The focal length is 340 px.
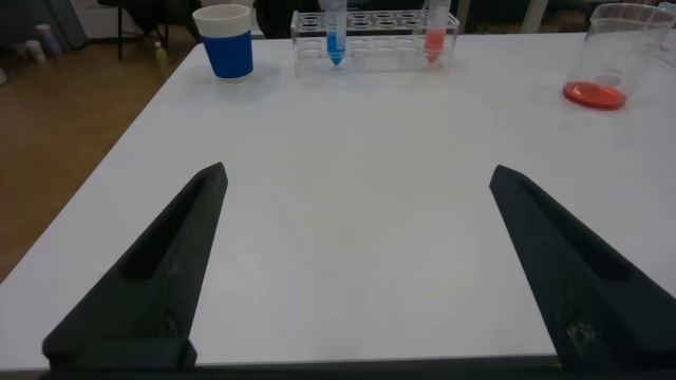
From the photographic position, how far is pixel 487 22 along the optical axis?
9.684 ft

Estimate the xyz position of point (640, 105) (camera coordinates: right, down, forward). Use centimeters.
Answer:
(40.2, -11.0, 44.0)

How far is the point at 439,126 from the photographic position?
408mm

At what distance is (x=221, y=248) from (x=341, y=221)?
0.10 metres

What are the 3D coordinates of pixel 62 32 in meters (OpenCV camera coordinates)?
(-2.031, -1.183, 2.547)

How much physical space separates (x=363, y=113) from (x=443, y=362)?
30.0 cm

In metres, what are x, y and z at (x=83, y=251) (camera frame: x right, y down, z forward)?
(-0.203, 0.051, 0.277)

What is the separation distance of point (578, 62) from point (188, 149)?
48.8cm

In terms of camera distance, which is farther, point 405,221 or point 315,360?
point 405,221

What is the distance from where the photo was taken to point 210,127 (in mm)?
411

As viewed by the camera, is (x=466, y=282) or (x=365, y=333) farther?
(x=466, y=282)

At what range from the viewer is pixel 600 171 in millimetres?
344

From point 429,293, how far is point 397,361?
0.180 ft

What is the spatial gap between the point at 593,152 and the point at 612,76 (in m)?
0.11

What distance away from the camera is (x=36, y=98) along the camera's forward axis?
6.709ft

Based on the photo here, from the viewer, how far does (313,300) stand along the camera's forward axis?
24.3 centimetres

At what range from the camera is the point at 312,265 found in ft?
0.87

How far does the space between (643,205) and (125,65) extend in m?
2.86

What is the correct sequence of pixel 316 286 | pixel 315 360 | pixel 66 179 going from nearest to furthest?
pixel 315 360, pixel 316 286, pixel 66 179

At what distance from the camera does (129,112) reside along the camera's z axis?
190.3 centimetres

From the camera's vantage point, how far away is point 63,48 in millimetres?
2614

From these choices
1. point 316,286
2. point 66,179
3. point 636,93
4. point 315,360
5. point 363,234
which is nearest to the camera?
point 315,360
